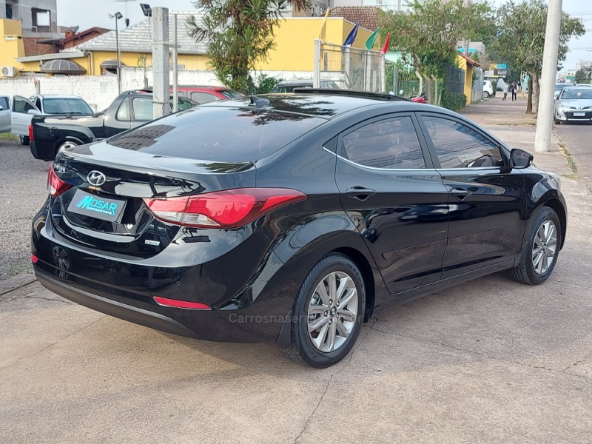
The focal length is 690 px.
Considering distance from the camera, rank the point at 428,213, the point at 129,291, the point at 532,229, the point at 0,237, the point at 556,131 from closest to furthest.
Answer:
the point at 129,291 < the point at 428,213 < the point at 532,229 < the point at 0,237 < the point at 556,131

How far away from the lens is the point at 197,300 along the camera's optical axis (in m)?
3.59

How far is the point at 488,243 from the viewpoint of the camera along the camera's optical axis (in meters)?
5.34

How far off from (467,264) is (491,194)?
0.58m

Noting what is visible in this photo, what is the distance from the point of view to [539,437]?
3.42m

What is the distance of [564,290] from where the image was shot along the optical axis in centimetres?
596

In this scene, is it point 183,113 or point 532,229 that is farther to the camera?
point 532,229

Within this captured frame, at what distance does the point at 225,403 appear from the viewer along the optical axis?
3.67 meters

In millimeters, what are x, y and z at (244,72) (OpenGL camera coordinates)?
(-1278, 3725, -17047)

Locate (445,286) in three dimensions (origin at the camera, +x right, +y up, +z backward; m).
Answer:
(1.10, -0.48, -5.06)

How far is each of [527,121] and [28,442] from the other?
99.6 feet

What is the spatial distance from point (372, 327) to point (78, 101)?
15958mm

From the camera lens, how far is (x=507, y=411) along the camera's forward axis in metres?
3.68

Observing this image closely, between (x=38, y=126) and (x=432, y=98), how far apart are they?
77.7 feet

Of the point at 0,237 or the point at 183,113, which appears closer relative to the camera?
the point at 183,113

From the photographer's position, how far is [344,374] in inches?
162

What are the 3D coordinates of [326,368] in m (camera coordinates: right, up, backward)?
(0.19, -0.89, -4.17)

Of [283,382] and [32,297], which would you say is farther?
[32,297]

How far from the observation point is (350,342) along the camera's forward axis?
169 inches

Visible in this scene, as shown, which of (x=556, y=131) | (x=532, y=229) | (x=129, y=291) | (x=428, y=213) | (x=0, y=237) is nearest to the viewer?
(x=129, y=291)

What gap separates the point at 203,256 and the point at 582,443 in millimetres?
2109

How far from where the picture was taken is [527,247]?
5867 millimetres

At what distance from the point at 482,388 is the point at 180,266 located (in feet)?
6.13
